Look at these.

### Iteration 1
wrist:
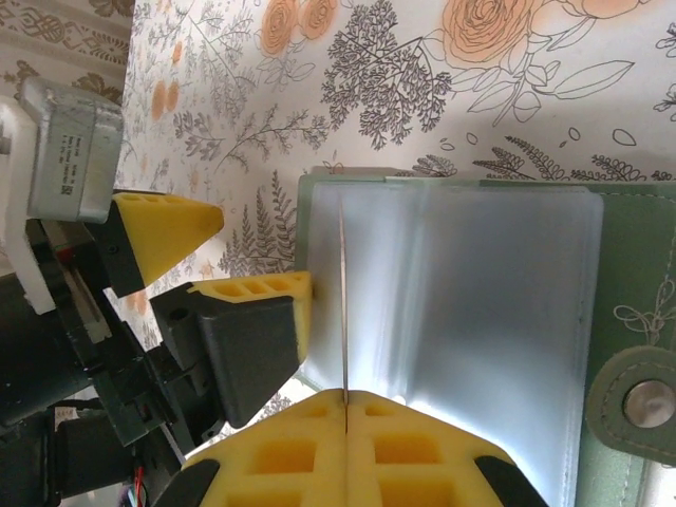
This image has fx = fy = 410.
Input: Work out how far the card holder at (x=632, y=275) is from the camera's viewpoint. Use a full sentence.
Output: Along the camera's viewing axis, the card holder at (x=632, y=275) is 4.2 inches out.

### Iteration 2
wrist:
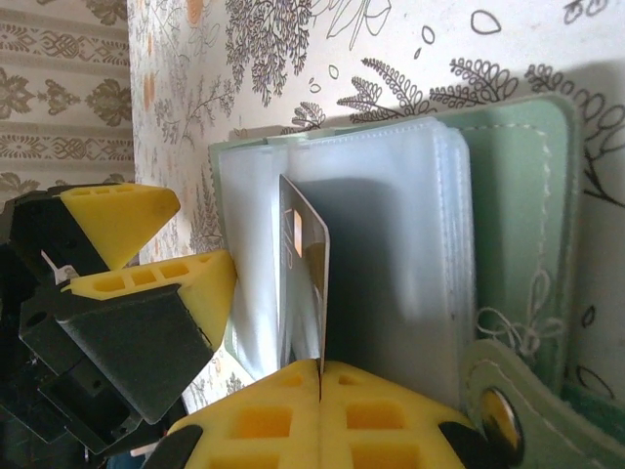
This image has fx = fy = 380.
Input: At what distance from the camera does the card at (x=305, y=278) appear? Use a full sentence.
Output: From where the picture was taken, the card at (x=305, y=278) is about 4.0 inches away.
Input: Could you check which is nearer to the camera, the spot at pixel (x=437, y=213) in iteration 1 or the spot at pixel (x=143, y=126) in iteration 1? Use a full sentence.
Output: Between the spot at pixel (x=437, y=213) in iteration 1 and the spot at pixel (x=143, y=126) in iteration 1, the one more in the foreground is the spot at pixel (x=437, y=213) in iteration 1.
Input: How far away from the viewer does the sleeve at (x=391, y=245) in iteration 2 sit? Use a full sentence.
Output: Judging by eye, the sleeve at (x=391, y=245) in iteration 2 is 3.3 inches from the camera.
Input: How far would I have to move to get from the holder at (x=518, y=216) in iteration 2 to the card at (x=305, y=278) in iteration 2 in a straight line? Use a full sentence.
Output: The Euclidean distance from the holder at (x=518, y=216) in iteration 2 to the card at (x=305, y=278) in iteration 2 measures 2.2 inches.
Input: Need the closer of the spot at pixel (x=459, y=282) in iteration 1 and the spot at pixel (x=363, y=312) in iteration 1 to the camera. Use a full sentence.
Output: The nearer to the camera, of the spot at pixel (x=459, y=282) in iteration 1 and the spot at pixel (x=363, y=312) in iteration 1, is the spot at pixel (x=459, y=282) in iteration 1.
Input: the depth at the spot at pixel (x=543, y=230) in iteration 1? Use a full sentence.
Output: The spot at pixel (x=543, y=230) in iteration 1 sits 4.8 inches from the camera.
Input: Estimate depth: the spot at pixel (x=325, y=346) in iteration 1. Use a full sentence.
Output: In camera coordinates, the spot at pixel (x=325, y=346) in iteration 1 has a depth of 7.8 inches.
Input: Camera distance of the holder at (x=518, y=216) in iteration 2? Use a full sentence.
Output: The camera depth at the holder at (x=518, y=216) in iteration 2 is 2.4 inches.
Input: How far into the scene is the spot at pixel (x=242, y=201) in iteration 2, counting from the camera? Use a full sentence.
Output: From where the picture was taken, the spot at pixel (x=242, y=201) in iteration 2 is about 6.1 inches away.
